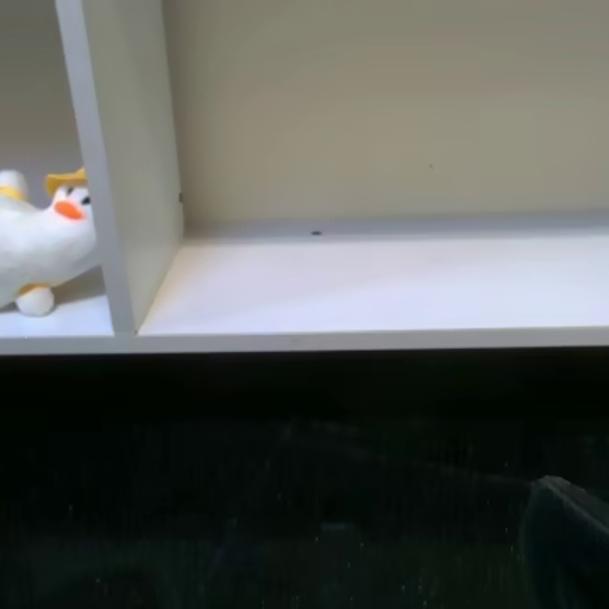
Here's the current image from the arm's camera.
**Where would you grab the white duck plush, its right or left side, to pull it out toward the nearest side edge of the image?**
Left.

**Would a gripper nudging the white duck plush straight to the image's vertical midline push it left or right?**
Right.

